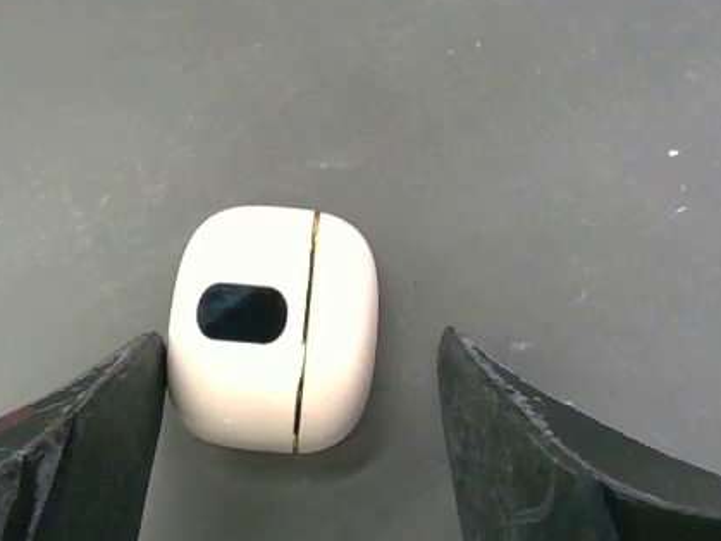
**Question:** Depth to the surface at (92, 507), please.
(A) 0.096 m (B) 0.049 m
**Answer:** A

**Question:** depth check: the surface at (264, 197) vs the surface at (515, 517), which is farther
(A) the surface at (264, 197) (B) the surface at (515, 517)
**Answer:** A

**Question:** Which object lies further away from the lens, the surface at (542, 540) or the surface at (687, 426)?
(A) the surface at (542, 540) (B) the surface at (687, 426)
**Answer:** B

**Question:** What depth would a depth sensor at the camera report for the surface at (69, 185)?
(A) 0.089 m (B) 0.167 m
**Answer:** B

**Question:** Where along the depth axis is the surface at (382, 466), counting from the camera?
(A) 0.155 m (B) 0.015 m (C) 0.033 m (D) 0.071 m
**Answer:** A

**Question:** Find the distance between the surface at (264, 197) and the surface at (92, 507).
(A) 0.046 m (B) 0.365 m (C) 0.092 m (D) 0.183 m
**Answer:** C

